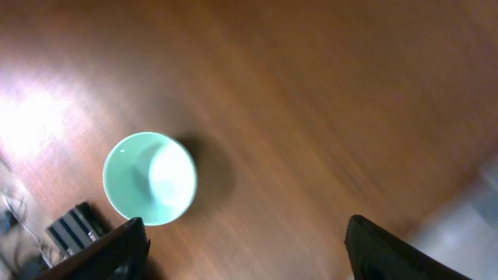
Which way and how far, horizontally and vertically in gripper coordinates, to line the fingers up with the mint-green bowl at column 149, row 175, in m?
0.15 to the left, 0.14 down
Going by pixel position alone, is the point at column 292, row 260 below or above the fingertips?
below
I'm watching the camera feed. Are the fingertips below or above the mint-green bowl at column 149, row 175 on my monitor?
below
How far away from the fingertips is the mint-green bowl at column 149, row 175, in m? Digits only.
0.31
